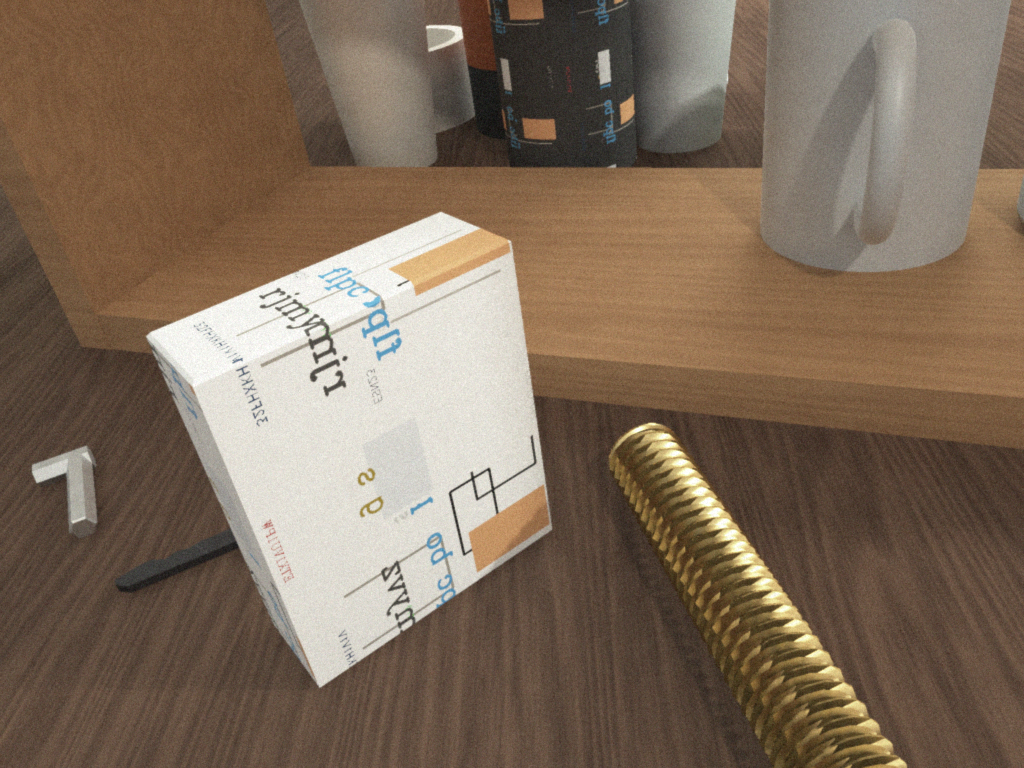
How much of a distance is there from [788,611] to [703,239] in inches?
7.11

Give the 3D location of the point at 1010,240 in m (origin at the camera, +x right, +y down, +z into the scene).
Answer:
(0.169, -0.049, 0.279)

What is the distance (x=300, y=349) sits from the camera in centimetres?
14.9

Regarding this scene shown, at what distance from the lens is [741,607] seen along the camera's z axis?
160 millimetres

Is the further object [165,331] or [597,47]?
[597,47]

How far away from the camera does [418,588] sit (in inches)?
7.60

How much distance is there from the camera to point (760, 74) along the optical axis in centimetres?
53.3

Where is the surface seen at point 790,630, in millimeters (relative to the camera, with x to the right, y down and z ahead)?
(53, 47, 156)

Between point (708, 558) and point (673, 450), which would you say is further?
point (673, 450)

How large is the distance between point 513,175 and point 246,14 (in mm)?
146

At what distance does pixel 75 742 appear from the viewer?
0.183 metres

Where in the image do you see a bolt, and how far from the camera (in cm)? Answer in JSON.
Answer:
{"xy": [744, 612], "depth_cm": 16.0}

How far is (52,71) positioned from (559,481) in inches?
9.33

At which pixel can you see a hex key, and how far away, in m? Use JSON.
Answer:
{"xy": [77, 486], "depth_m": 0.250}

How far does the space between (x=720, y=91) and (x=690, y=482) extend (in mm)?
297

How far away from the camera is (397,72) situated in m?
0.429

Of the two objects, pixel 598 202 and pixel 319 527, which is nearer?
pixel 319 527

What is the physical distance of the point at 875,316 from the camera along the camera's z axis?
0.826 ft

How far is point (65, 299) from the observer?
0.327 metres
